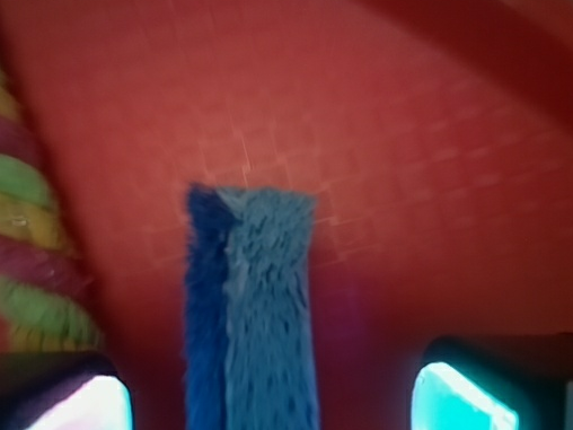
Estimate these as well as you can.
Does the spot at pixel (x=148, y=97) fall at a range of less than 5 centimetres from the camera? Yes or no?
No.

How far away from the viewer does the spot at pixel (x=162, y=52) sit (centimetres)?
10.4

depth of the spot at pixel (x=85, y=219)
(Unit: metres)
0.098

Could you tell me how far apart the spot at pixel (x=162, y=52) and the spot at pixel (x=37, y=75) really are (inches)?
1.5

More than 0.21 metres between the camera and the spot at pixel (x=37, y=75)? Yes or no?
No.

